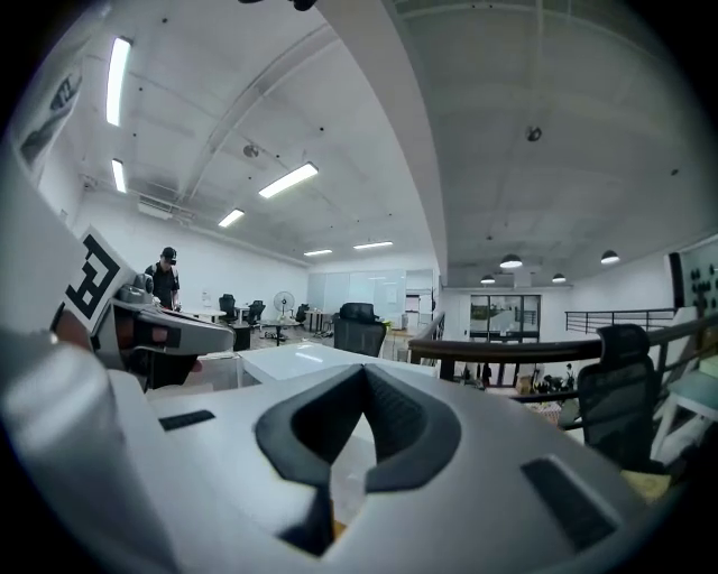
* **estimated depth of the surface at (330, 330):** 5.94 m.
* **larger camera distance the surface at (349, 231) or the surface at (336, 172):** The surface at (349, 231).
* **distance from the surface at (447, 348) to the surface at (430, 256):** 4.98 m.
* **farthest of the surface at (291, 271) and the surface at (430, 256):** The surface at (291, 271).
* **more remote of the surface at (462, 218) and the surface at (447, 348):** The surface at (462, 218).
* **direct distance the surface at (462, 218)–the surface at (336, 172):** 3.09 m.
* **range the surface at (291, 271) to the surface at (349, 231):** 2.95 m.
